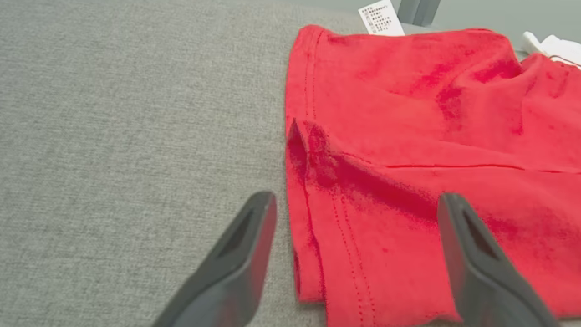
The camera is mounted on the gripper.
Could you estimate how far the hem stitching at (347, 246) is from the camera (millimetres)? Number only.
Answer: 167
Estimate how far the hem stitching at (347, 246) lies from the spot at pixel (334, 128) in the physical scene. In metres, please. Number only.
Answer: 0.078
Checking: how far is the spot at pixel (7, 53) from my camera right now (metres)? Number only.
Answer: 0.241
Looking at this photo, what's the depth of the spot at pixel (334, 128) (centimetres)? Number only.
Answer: 22.3
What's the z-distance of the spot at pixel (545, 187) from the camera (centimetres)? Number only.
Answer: 19.3
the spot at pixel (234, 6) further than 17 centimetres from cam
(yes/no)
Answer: yes
